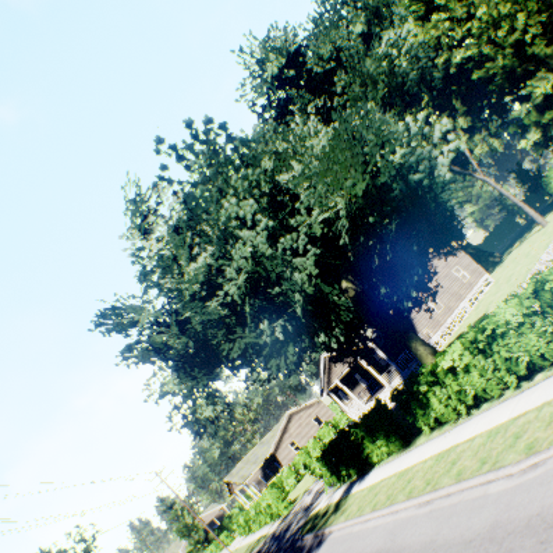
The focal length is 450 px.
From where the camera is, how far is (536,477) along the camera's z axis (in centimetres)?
745

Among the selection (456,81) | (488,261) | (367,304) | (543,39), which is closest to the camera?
(367,304)

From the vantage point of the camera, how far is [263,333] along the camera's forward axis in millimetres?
14010

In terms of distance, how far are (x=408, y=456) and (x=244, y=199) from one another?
440 inches

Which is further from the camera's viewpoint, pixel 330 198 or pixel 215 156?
pixel 215 156

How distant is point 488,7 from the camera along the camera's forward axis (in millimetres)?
34220

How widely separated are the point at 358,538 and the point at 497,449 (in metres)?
6.63

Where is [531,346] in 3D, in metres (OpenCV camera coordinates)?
(6.78, 1.85, 10.96)

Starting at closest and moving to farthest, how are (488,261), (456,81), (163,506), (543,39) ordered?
1. (543,39)
2. (456,81)
3. (488,261)
4. (163,506)

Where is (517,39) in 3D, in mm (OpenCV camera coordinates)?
(19417, -18845, 35165)

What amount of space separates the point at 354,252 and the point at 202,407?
7671mm

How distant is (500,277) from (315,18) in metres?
38.3

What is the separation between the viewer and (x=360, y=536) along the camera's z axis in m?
13.7

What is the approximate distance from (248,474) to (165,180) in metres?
48.4

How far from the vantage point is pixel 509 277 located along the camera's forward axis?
32.4m

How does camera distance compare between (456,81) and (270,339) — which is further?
(456,81)

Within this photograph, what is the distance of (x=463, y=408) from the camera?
1375 cm

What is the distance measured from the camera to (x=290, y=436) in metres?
58.7

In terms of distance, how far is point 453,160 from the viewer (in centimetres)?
4875

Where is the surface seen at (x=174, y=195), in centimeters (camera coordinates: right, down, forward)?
(-321, -257, 1545)

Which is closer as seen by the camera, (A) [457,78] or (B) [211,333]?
(B) [211,333]

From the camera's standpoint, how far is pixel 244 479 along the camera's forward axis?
5408 cm

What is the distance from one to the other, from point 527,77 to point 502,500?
39.0 metres
